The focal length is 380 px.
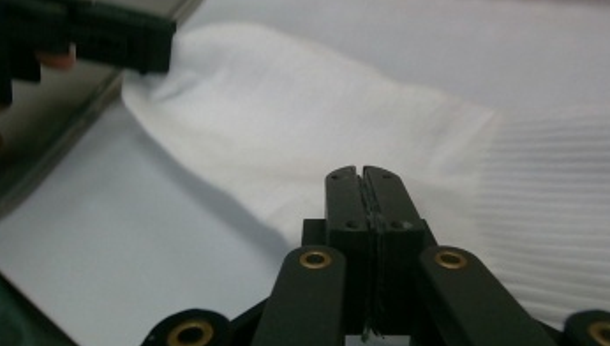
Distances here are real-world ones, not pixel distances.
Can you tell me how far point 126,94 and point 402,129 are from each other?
0.152m

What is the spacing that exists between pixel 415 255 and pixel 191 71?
170 mm

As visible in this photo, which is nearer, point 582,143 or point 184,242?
point 582,143

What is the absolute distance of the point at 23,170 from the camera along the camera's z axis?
229 mm

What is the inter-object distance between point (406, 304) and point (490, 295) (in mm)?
21

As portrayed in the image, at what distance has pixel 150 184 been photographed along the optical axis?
19.3cm

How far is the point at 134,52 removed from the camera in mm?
195

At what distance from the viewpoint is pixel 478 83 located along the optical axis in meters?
0.155

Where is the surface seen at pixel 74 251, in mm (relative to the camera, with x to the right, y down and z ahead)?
(-106, 36, 183)

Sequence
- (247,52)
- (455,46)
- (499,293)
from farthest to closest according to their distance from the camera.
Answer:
(247,52), (455,46), (499,293)

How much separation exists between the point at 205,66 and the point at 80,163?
9.4 centimetres

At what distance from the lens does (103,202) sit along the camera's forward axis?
198 mm

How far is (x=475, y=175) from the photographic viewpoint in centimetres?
11.5

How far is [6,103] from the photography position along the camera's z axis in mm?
192

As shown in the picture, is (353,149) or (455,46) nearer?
(353,149)

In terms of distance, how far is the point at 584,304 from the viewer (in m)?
0.080

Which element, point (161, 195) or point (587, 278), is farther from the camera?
point (161, 195)

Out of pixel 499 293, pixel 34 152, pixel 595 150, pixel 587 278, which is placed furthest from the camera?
pixel 34 152

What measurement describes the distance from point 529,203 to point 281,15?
0.633ft

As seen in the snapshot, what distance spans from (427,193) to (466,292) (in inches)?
2.36

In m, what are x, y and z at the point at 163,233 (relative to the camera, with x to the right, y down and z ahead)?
(-0.061, 0.026, 0.170)

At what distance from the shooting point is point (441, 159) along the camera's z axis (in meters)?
0.127

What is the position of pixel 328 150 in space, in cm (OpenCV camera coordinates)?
(1.0, -0.9, 15.6)
